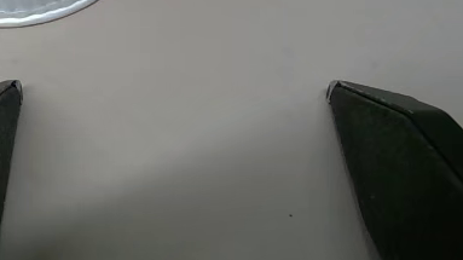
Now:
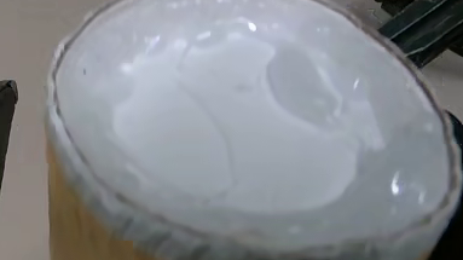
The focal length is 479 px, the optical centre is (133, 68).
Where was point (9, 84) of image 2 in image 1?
on the gripper
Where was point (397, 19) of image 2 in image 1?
out of view
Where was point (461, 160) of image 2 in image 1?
on the gripper
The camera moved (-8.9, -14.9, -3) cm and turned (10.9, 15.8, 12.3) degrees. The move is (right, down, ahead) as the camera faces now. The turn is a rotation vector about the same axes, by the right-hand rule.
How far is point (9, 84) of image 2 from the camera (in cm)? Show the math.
Match in image 1: it moves with the camera, so can't triangulate
Depth ≈ 9.5 cm
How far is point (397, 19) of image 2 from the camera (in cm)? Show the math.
Match in image 1: out of view, so can't triangulate
Depth ≈ 16.2 cm
